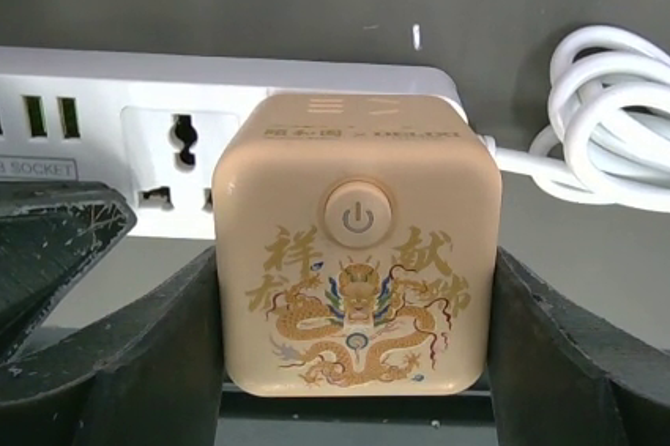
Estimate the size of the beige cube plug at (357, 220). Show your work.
True size ≈ 6.9 cm
Edge pixels: (357, 96), (357, 394)
Apparent size = 394 − 96 = 298 px
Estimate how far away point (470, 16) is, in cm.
19.5
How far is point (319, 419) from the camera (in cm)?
25.8
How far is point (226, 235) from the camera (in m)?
0.121
